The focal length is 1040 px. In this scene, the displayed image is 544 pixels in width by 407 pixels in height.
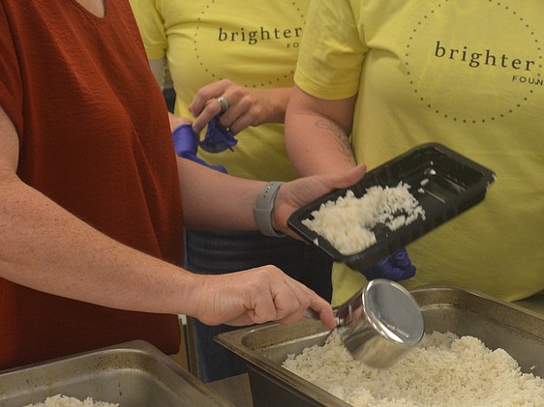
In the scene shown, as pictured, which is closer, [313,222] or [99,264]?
[99,264]

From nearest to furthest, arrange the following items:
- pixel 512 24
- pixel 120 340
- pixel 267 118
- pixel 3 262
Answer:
pixel 3 262, pixel 120 340, pixel 512 24, pixel 267 118

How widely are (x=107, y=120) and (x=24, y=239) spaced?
9.2 inches

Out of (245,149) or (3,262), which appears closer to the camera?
(3,262)

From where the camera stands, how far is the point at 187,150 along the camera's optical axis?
79.0 inches

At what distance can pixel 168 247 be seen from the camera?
1477 millimetres

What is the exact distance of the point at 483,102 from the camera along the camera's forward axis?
161 centimetres

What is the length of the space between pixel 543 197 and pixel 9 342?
2.80 feet

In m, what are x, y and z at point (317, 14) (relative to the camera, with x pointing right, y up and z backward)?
(0.08, 0.33, -1.77)

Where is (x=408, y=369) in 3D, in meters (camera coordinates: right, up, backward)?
(0.17, -0.21, -1.33)

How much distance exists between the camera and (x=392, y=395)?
1.26m

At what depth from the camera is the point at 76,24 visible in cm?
128

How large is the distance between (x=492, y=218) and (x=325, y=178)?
0.96 ft

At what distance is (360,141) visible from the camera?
178 cm

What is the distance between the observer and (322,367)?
52.1 inches

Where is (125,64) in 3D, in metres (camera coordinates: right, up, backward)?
(-0.19, 0.18, -1.36)

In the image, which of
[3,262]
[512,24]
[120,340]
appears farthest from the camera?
[512,24]

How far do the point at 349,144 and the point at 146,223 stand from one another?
612mm

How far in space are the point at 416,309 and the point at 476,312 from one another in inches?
5.0

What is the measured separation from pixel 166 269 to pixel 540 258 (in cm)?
75

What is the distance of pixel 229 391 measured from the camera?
1.43 m

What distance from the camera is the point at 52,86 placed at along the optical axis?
1216 mm

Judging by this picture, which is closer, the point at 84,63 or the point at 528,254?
the point at 84,63
